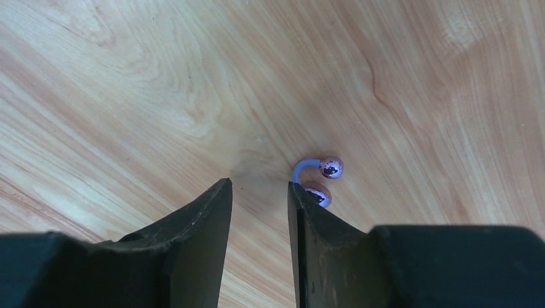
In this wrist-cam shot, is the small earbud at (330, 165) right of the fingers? yes
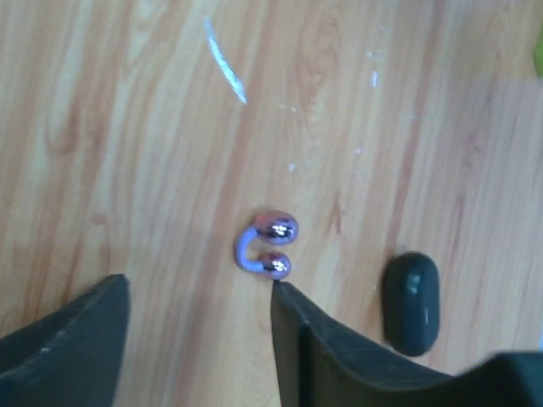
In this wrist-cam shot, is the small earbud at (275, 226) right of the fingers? yes
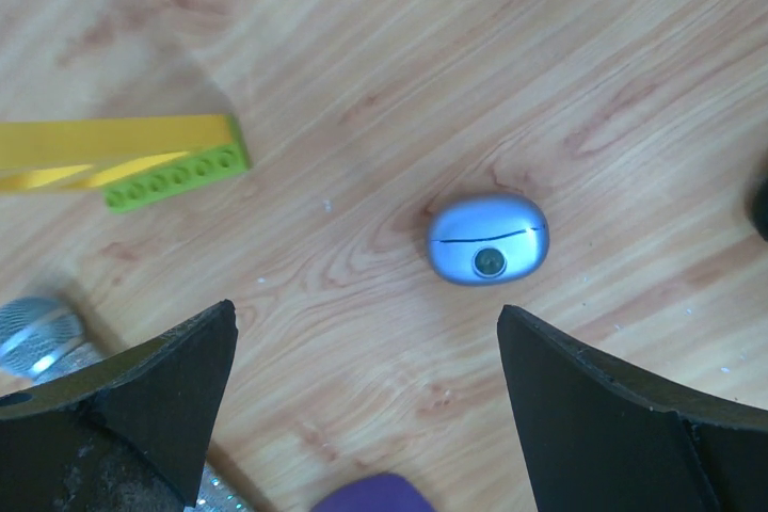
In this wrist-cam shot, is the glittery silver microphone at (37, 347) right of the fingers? no
